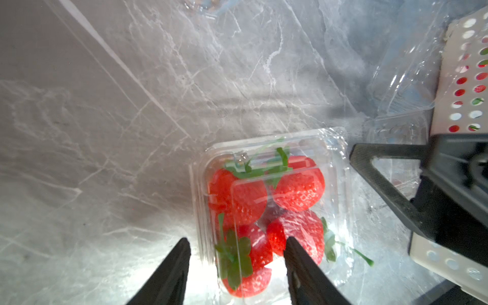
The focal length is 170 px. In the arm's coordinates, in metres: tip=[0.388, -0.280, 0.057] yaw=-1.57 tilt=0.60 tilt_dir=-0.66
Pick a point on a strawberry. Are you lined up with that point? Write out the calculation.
Strawberry: at (300, 225)
Where the gripper would land, going straight down: (237, 242)
Offset right in the image ~ 0.044 m
Offset up in the image ~ 0.003 m
Image right, in the arm's axes = (cos(yaw), sin(yaw)) = (cos(-1.57), sin(-1.57)) = (0.001, -1.000)
Image up, in the arm's axes = (-sin(yaw), cos(yaw)) = (1.000, 0.001)
Move = offset right * image right + offset up * image up = 0.044 * (0.001, -1.000) + 0.003 * (1.000, 0.001) = (0.003, -0.044) m
Target = tip + move = (0.388, -0.280) + (0.003, -0.044) = (0.391, -0.324) m
Length of the move = sqrt(0.003**2 + (-0.044)**2) = 0.044 m
Lined up (within 0.02 m)? 0.044 >= 0.02, so no
